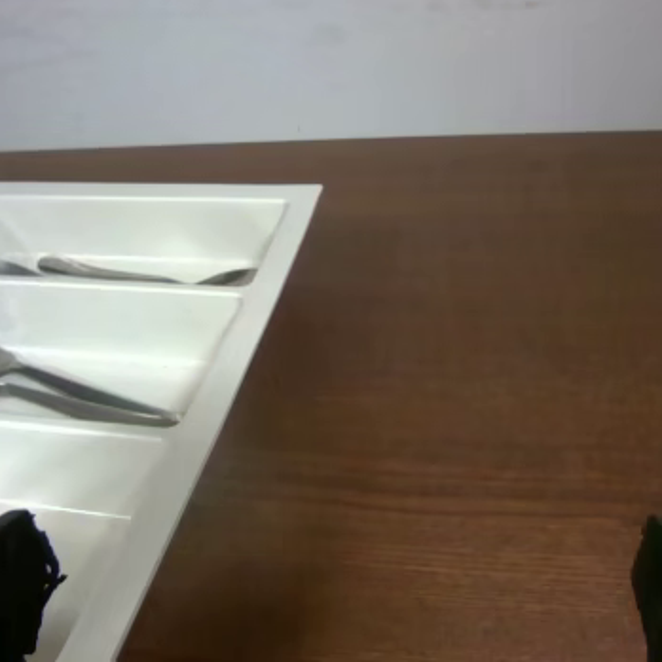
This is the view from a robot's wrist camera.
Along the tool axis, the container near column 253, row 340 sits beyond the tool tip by twenty-one centimetres.
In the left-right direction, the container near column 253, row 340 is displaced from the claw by four centimetres to the left.
